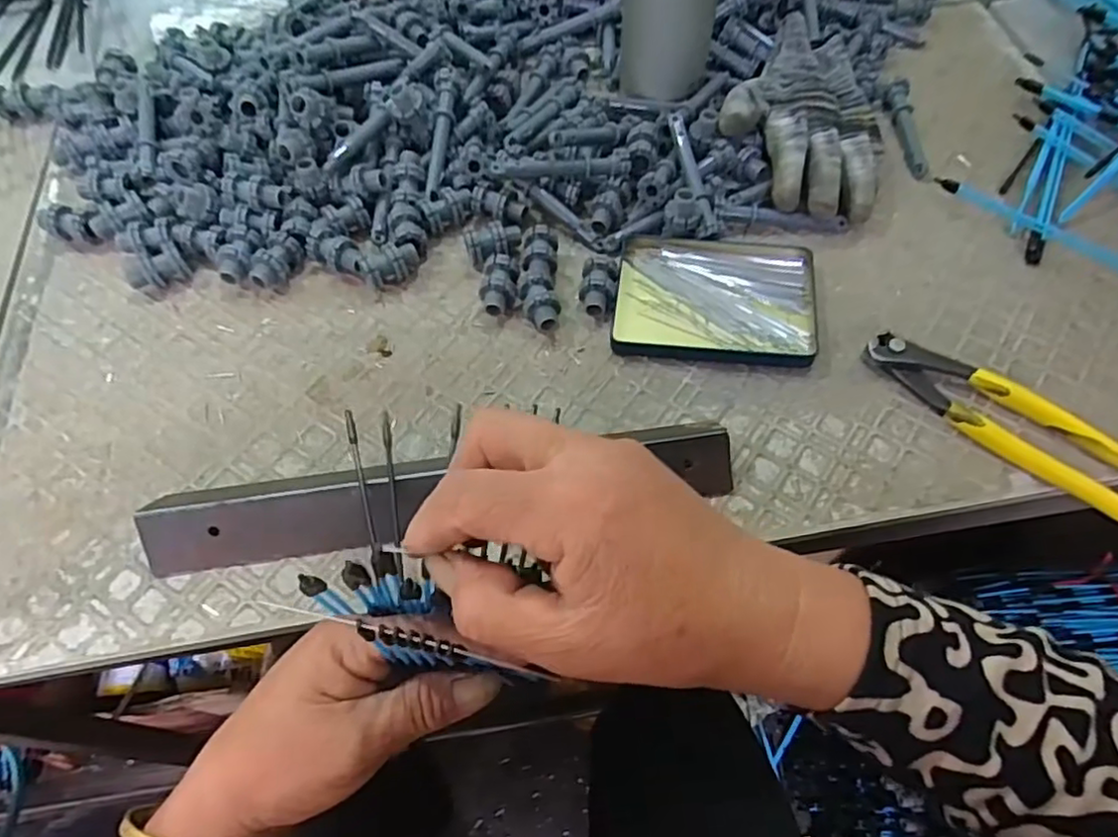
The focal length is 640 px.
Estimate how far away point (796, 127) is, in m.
0.46
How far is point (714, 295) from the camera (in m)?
0.42
